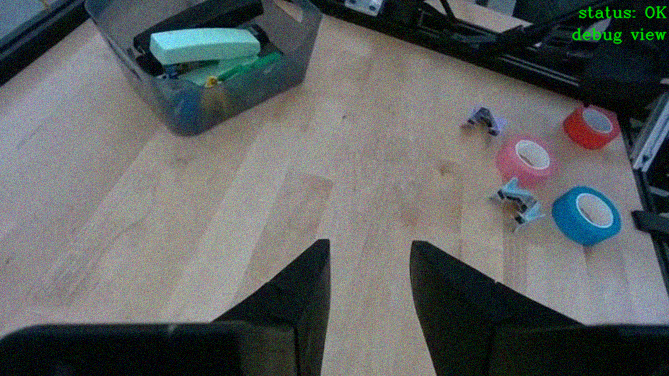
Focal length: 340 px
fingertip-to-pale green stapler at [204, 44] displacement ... left by 14.6 centimeters / up by 7.9 centimeters / forward by 27.5 centimeters
